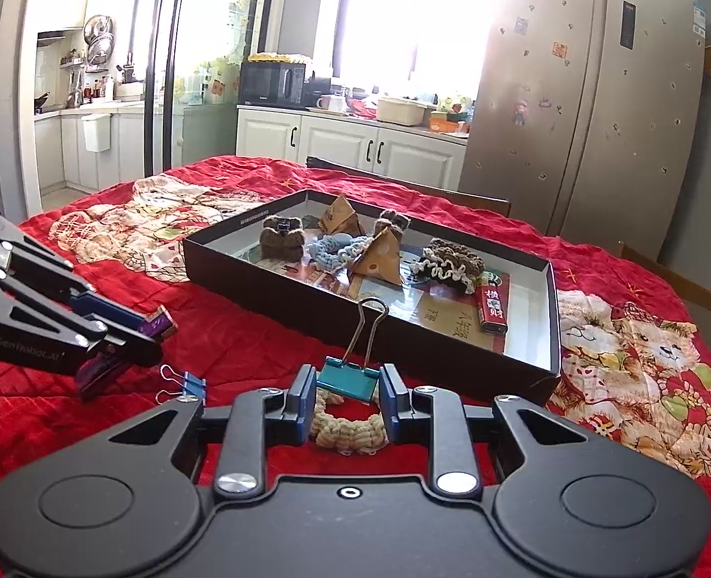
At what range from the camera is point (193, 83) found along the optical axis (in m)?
1.83

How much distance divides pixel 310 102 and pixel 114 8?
2.85m

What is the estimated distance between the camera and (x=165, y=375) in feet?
0.73

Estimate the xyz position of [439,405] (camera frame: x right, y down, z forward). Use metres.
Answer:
(0.021, 0.029, 0.090)

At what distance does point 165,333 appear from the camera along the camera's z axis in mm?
210

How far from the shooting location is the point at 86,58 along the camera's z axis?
8.059 feet

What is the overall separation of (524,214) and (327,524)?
1485mm

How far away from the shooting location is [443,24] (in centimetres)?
178.3

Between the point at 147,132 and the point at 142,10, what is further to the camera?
the point at 142,10

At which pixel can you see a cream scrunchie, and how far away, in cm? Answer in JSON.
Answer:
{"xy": [346, 432], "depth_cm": 19.6}

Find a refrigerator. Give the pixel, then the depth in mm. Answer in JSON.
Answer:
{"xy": [587, 93], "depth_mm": 1043}

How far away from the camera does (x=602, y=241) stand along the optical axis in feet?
4.06

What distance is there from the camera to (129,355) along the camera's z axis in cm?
18.5

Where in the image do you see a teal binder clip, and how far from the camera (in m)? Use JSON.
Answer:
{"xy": [350, 385], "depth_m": 0.151}

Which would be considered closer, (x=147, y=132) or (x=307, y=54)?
(x=147, y=132)

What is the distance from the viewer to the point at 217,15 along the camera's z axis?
5.644ft

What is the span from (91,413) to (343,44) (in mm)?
2511

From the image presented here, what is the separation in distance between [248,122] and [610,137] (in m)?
1.89

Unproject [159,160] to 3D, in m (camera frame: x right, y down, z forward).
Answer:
(-1.073, -0.701, 1.771)

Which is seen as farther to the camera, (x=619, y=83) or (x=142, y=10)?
(x=142, y=10)
